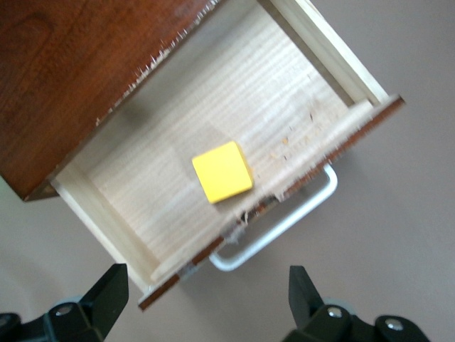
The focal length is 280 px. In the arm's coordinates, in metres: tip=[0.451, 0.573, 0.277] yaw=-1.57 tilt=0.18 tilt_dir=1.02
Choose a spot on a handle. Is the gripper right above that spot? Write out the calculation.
Handle: pixel (225, 263)
Going straight down, the gripper lands at: (233, 232)
Offset right in the image ≈ -0.015 m
Offset up in the image ≈ -0.044 m
Image right, in the arm's axes = (cos(yaw), sin(yaw)) = (cos(-1.57), sin(-1.57)) = (0.001, -1.000)
Image up, in the arm's axes = (-sin(yaw), cos(yaw)) = (1.000, 0.001)
Move = offset right × image right + offset up × image up = -0.015 × (0.001, -1.000) + (-0.044) × (1.000, 0.001) = (-0.044, 0.015) m
Target = tip + move = (0.451, 0.573) + (-0.044, 0.015) = (0.407, 0.588) m
Length of the move = √((-0.044)² + 0.015²) = 0.046 m
Lined up (within 0.02 m)? 0.046 ≥ 0.02, so no
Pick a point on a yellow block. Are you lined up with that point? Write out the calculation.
Yellow block: pixel (223, 171)
Going straight down, the gripper lands at: (233, 232)
Offset right in the image ≈ -0.011 m
Offset up in the image ≈ 0.059 m
Image right, in the arm's axes = (cos(yaw), sin(yaw)) = (cos(-1.57), sin(-1.57)) = (0.001, -1.000)
Image up, in the arm's axes = (-sin(yaw), cos(yaw)) = (1.000, 0.001)
Move = offset right × image right + offset up × image up = -0.011 × (0.001, -1.000) + 0.059 × (1.000, 0.001) = (0.059, 0.011) m
Target = tip + move = (0.451, 0.573) + (0.059, 0.011) = (0.510, 0.584) m
Length of the move = √(0.059² + 0.011²) = 0.060 m
Lined up (within 0.02 m)? 0.060 ≥ 0.02, so no
